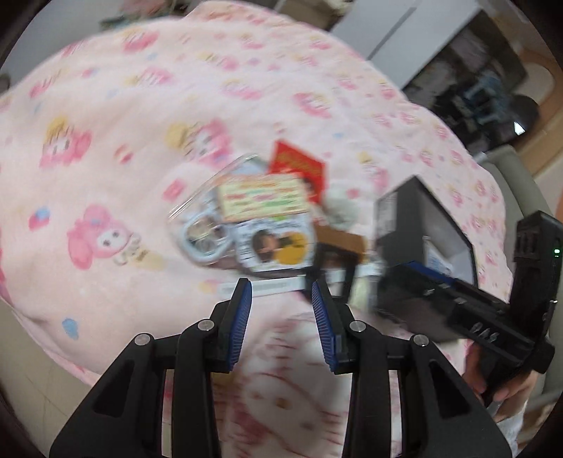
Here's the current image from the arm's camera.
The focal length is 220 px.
Which is further off, the spot at pixel 417,95 or the spot at pixel 194,68? Tell me briefly. The farther one is the spot at pixel 417,95.
Would you say the spot at pixel 450,163 or the spot at pixel 110,187 is farther from the camera? Tell me briefly. I'd go with the spot at pixel 450,163.
Between the spot at pixel 194,68 and the spot at pixel 450,163, how far is it in cm? Tell me briefly. Best guess: 97.0 centimeters.
